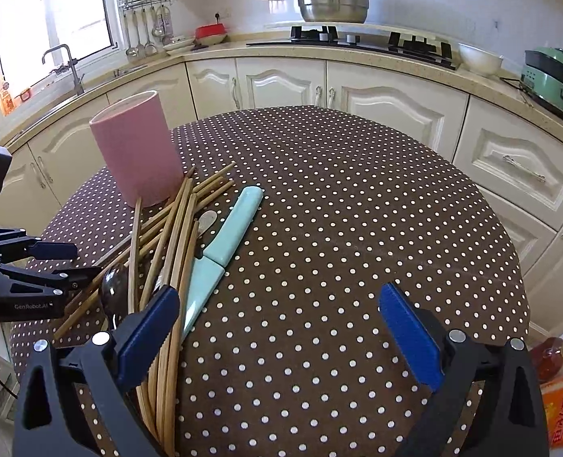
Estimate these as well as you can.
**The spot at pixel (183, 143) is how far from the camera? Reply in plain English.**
In this image, the depth of the spot at pixel (183, 143) is roughly 32.8 centimeters.

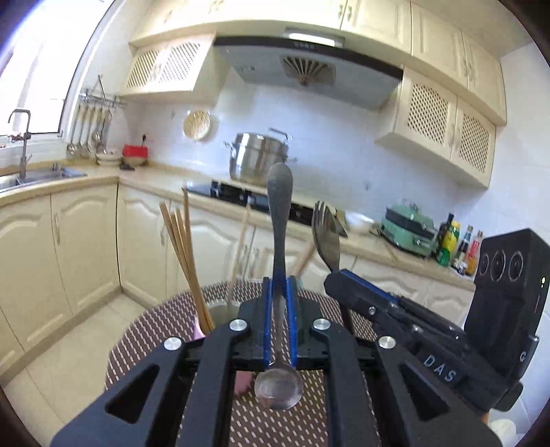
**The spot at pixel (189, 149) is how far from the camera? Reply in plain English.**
In this image, the depth of the spot at pixel (189, 149) is roughly 134.6 centimeters.

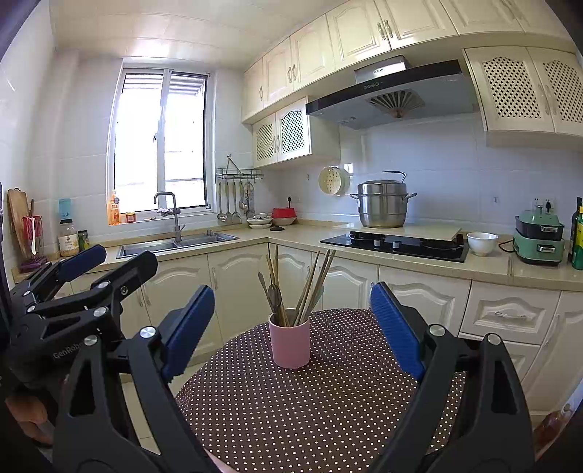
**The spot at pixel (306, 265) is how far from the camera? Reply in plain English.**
In this image, the depth of the spot at pixel (306, 265) is roughly 122.4 centimeters.

